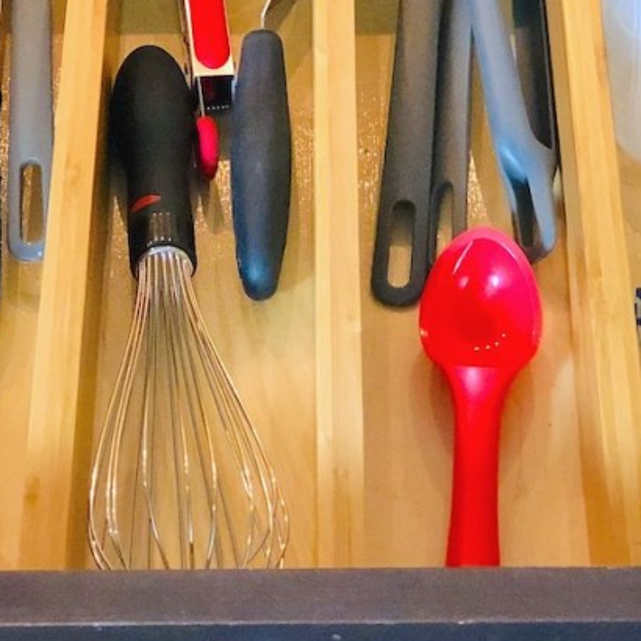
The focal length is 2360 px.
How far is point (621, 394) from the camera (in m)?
0.87
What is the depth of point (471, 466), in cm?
88.1
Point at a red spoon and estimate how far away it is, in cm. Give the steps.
Location: (480, 371)
Endpoints: (472, 563), (483, 227)
Size in pixels = sqrt((483 - 472)**2 + (563 - 227)**2) = 336 px
Physical size ~ 12.8 cm
Depth = focal length * physical size / size in pixels = 2360 * 12.8 / 336 = 89.9 cm
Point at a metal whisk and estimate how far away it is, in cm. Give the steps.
Location: (175, 372)
Endpoints: (147, 47), (189, 565)
Size in pixels = sqrt((189 - 147)**2 + (565 - 47)**2) = 520 px
Physical size ~ 20.0 cm
Depth = focal length * physical size / size in pixels = 2360 * 20.0 / 520 = 90.8 cm
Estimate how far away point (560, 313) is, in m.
0.93
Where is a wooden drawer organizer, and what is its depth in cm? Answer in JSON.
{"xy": [333, 49], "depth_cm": 92.9}
